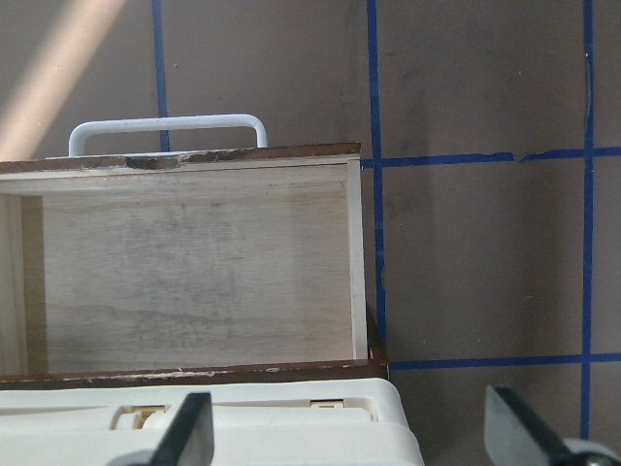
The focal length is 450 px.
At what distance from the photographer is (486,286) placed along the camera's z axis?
0.523 metres

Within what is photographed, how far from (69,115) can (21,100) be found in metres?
0.059

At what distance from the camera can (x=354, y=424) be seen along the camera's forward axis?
25.4 cm

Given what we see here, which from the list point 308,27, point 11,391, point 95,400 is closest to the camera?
point 95,400

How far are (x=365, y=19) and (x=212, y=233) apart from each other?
29.5cm

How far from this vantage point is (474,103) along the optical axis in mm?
504

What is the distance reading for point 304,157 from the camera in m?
0.346

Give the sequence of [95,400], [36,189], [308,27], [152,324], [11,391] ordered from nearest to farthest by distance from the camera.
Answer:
1. [95,400]
2. [11,391]
3. [36,189]
4. [152,324]
5. [308,27]

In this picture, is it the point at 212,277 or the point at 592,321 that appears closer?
the point at 212,277

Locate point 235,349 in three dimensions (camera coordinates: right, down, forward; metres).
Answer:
(-0.069, 0.103, 0.408)

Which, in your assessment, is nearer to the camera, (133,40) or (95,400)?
(95,400)

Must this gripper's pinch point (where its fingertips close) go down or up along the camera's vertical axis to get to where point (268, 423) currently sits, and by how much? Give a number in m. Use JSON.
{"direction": "down", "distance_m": 0.054}

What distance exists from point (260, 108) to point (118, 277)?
0.241 m

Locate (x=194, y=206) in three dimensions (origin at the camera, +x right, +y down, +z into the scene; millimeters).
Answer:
(-106, -26, 410)

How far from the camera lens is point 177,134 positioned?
0.522 meters

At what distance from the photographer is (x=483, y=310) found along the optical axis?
0.525 meters

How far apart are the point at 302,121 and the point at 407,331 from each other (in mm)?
273

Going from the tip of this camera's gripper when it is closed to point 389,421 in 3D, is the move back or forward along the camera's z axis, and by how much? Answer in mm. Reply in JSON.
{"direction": "forward", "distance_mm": 98}

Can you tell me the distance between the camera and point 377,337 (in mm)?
384

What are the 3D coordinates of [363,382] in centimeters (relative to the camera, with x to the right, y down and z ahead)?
(3.6, 10.2, 31.4)

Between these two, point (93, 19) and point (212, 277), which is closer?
point (212, 277)

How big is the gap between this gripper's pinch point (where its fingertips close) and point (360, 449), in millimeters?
89

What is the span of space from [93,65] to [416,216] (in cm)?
41.1

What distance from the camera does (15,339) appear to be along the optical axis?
1.329 feet

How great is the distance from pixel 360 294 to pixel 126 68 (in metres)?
0.381

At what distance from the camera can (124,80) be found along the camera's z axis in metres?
0.518

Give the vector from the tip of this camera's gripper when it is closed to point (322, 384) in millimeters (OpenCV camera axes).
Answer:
(-5, 46, 152)
